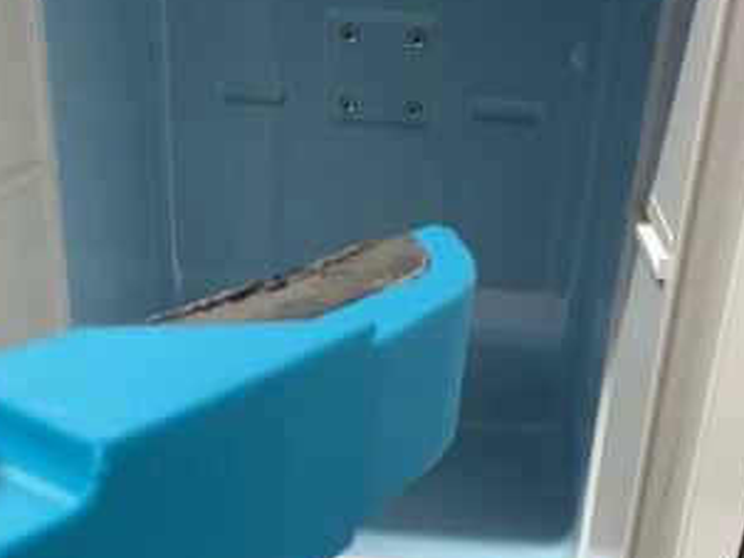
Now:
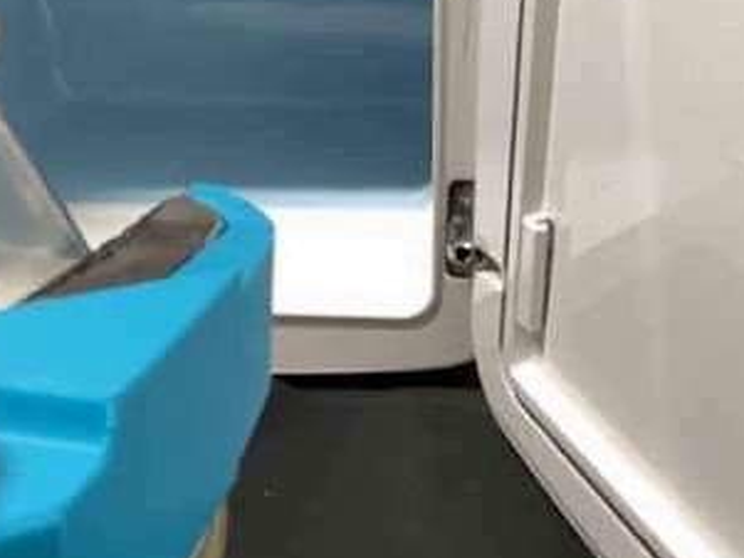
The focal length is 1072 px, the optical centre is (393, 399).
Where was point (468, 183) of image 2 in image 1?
out of view
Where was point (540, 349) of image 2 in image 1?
out of view
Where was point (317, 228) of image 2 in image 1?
out of view
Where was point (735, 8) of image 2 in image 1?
out of view
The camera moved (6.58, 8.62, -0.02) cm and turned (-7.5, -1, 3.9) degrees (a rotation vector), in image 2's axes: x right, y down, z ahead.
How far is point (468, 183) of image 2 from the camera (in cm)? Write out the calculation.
Same point in image 1: out of view, so can't triangulate
Depth ~ 34.5 cm
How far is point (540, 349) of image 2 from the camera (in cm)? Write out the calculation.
Same point in image 1: out of view, so can't triangulate
Depth ~ 32.2 cm
